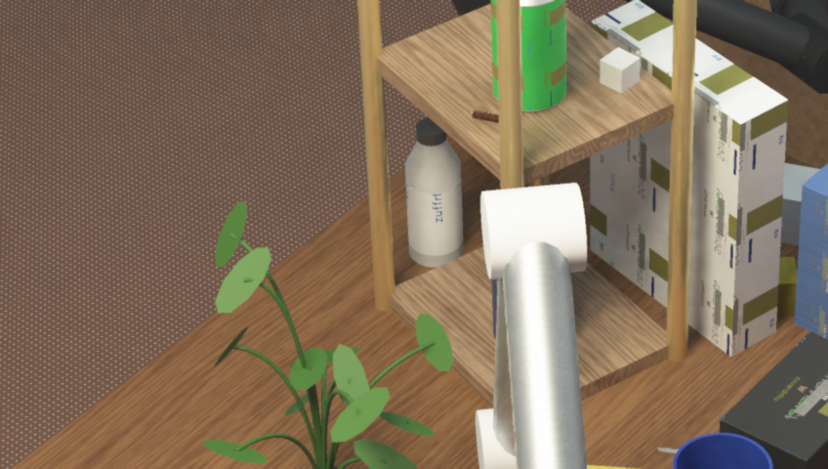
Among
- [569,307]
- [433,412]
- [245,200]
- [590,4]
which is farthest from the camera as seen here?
[590,4]

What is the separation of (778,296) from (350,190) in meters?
1.63

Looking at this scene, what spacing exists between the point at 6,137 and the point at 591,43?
199.6 cm

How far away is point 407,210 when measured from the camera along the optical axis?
9.735ft

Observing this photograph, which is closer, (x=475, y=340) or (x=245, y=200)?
(x=475, y=340)

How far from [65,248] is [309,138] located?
42.8cm

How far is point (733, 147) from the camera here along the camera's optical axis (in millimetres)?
2713

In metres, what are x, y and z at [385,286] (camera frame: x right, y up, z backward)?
(-0.028, -0.051, -2.917)

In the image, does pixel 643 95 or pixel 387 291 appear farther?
pixel 387 291

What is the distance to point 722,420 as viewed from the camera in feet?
8.88

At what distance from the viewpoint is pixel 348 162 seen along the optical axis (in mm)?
4505

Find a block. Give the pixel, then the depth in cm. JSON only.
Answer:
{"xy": [619, 70], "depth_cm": 267.7}

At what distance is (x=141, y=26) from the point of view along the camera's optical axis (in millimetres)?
4803

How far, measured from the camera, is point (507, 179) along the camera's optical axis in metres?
2.60

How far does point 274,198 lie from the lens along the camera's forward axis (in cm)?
444.4

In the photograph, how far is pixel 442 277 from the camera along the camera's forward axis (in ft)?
9.66

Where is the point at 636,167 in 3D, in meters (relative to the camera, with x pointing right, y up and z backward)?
(0.212, 0.064, -2.863)

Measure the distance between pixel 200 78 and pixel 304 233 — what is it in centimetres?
42.8
